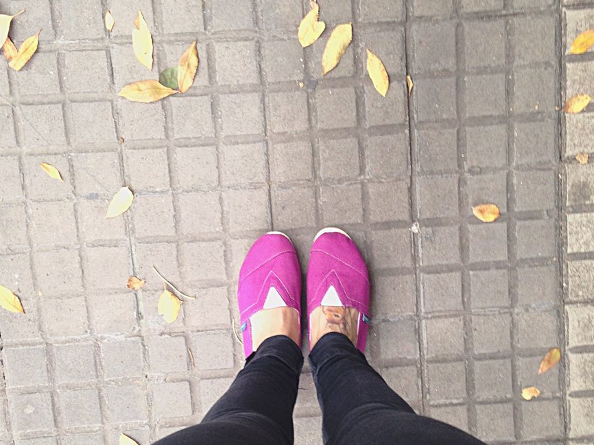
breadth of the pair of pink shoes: 20 centimeters
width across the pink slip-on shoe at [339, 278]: 10 centimeters
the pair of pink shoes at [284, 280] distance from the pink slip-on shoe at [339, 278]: 9 centimeters
